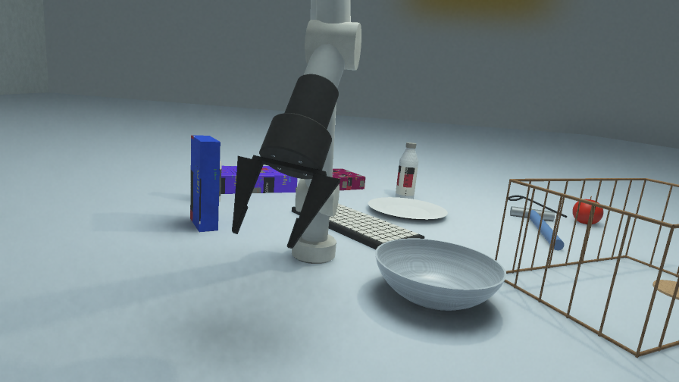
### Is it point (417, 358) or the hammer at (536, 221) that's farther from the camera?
The hammer at (536, 221).

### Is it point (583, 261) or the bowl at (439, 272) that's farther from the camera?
Point (583, 261).

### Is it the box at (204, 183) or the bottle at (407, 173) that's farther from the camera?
The bottle.

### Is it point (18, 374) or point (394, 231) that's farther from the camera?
Point (394, 231).

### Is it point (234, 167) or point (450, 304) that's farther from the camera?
Point (234, 167).

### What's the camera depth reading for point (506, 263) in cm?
~82.3 cm.

